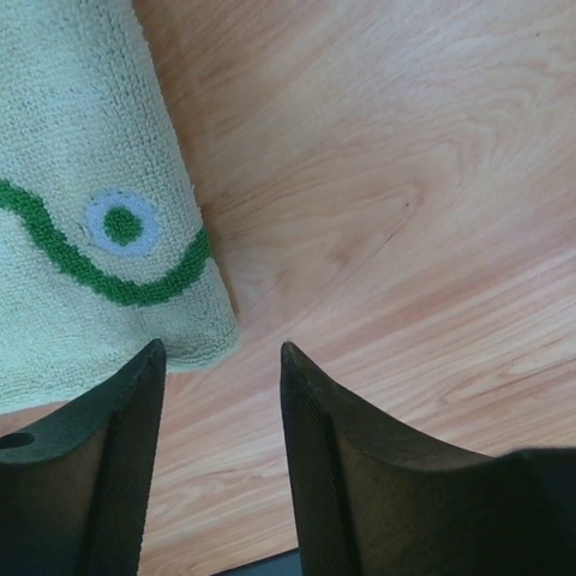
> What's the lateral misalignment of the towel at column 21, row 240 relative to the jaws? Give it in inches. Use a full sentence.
Centering the tool tip on the towel at column 21, row 240 calls for a sideways translation of 2.1 in to the left.
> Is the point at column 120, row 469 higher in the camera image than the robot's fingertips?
No.
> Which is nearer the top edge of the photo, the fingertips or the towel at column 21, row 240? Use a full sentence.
The towel at column 21, row 240 is closer to the top edge than the fingertips.
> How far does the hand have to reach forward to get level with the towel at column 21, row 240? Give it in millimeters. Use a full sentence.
In the gripper's forward direction, the gap from the tips to the towel at column 21, row 240 measures 10 mm.
